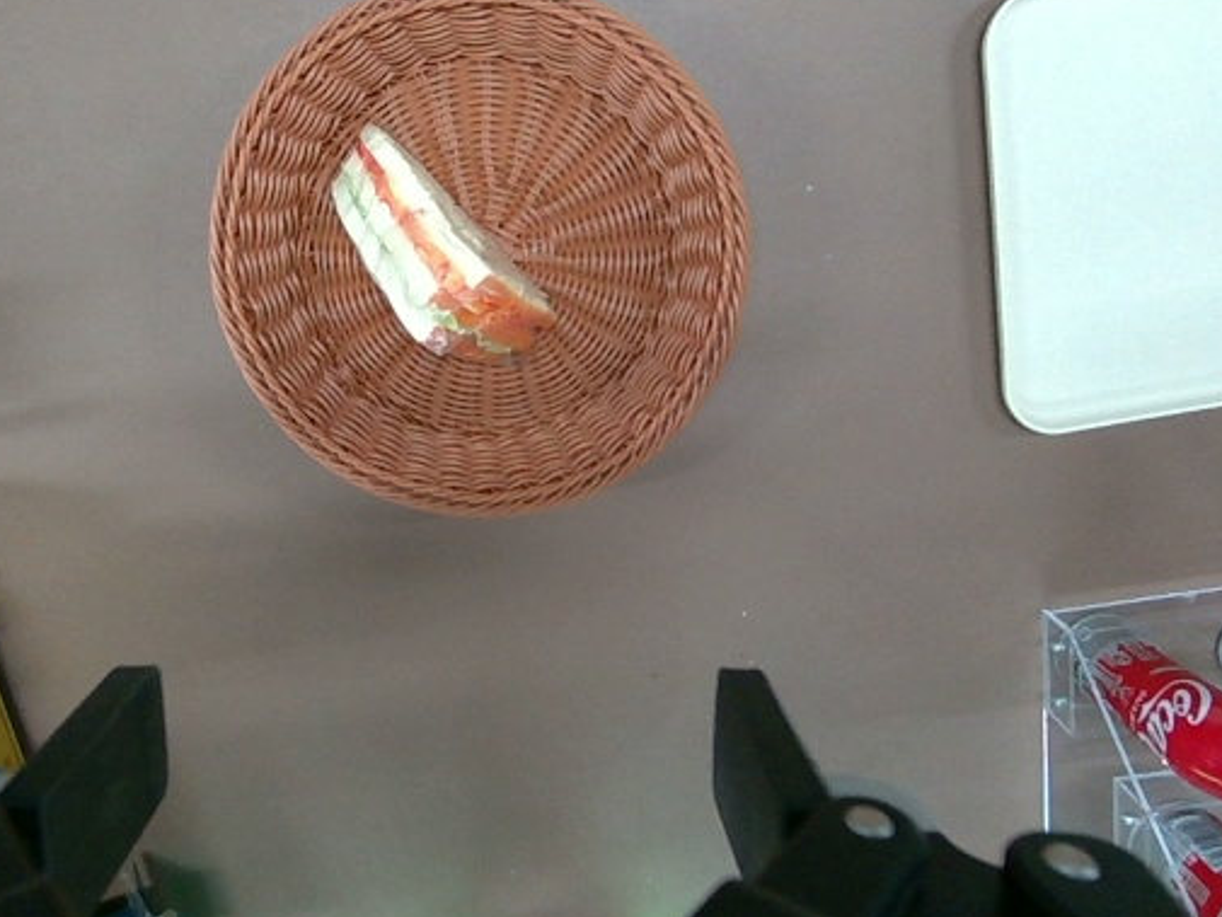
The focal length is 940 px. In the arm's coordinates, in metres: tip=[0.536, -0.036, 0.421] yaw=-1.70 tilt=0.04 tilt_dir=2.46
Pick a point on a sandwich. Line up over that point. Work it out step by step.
Sandwich: pixel (434, 250)
Spot straight below the gripper: (503, 346)
Error right in the image ≈ -0.031 m
Error up in the image ≈ 0.058 m
Image right, in the arm's axes = (cos(yaw), sin(yaw)) = (cos(-1.70), sin(-1.70)) = (-0.129, -0.992)
Image up, in the arm's axes = (-sin(yaw), cos(yaw)) = (0.992, -0.129)
Move = error right · image right + error up · image up = -0.031 · (-0.129, -0.992) + 0.058 · (0.992, -0.129) = (0.062, 0.023) m
Target = tip + move = (0.536, -0.036) + (0.062, 0.023) = (0.598, -0.013) m
Distance to move = √(0.062² + 0.023²) = 0.066 m
Lined up to begin with (within 0.02 m)? 0.066 ≥ 0.02, so no
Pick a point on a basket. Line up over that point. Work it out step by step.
Basket: pixel (608, 250)
Spot straight below the gripper: (503, 346)
Error right in the image ≈ 0.061 m
Error up in the image ≈ 0.051 m
Image right, in the arm's axes = (cos(yaw), sin(yaw)) = (cos(-1.70), sin(-1.70)) = (-0.129, -0.992)
Image up, in the arm's axes = (-sin(yaw), cos(yaw)) = (0.992, -0.129)
Move = error right · image right + error up · image up = 0.061 · (-0.129, -0.992) + 0.051 · (0.992, -0.129) = (0.043, -0.067) m
Target = tip + move = (0.536, -0.036) + (0.043, -0.067) = (0.579, -0.103) m
Distance to move = √(0.043² + (-0.067)²) = 0.080 m
Lined up to begin with (within 0.02 m)? 0.080 ≥ 0.02, so no
